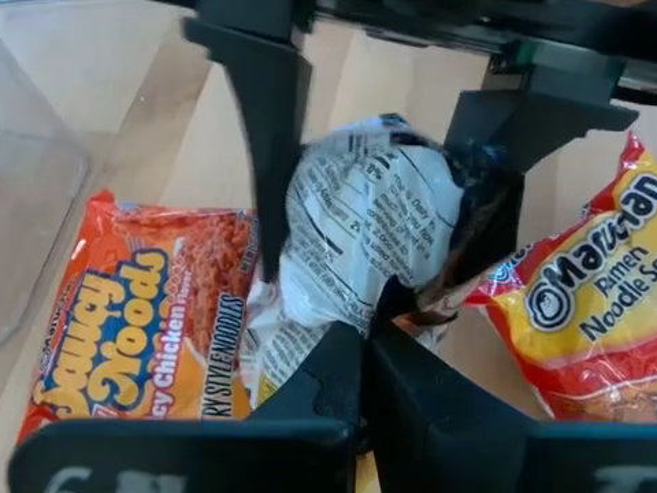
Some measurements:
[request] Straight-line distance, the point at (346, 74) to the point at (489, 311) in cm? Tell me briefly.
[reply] That's roughly 19.1 cm.
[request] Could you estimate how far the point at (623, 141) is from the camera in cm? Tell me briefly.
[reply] Approximately 26.9 cm.
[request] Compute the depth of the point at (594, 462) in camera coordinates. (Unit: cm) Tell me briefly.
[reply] Roughly 3.6 cm from the viewpoint.
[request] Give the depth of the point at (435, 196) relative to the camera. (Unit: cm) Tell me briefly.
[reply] Approximately 10.1 cm.
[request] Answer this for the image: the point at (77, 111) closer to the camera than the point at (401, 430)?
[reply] No.
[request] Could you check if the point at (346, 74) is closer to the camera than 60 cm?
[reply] Yes.
